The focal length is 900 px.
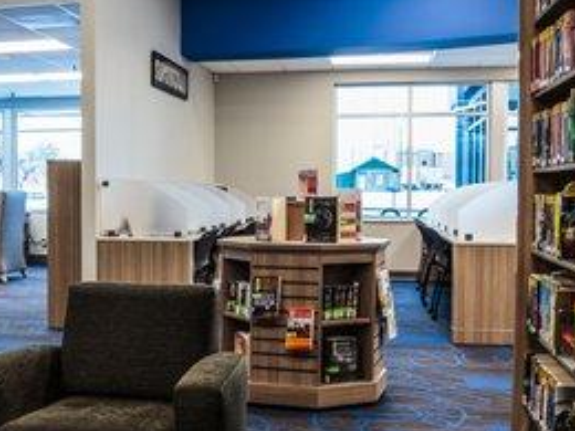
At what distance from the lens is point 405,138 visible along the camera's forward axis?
12.2 meters

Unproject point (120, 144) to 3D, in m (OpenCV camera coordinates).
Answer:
(-1.33, -0.57, 7.10)

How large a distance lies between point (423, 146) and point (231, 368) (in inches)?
381

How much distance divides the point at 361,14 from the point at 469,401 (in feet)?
15.2

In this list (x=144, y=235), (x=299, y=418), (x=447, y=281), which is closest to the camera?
(x=299, y=418)

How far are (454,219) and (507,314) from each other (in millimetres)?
934

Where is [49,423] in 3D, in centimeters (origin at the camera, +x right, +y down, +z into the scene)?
(-75, 66, 277)

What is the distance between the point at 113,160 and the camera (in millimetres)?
6904

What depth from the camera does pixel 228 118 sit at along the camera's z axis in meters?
11.8

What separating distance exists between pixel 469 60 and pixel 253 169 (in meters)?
2.94

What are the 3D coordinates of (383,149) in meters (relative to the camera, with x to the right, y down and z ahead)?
(1.24, -0.87, 12.23)

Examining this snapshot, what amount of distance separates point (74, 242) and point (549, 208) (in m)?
4.38

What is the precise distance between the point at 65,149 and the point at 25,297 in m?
6.01

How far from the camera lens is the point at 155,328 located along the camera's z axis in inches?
127

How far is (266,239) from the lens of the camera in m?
5.07

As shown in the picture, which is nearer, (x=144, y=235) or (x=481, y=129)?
(x=144, y=235)

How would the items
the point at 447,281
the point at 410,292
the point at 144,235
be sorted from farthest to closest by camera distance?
1. the point at 410,292
2. the point at 447,281
3. the point at 144,235

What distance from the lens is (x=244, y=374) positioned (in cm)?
299

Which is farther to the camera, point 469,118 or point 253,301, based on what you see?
point 469,118

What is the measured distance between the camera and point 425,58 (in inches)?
432

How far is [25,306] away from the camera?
877cm

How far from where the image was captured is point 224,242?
5.22 m
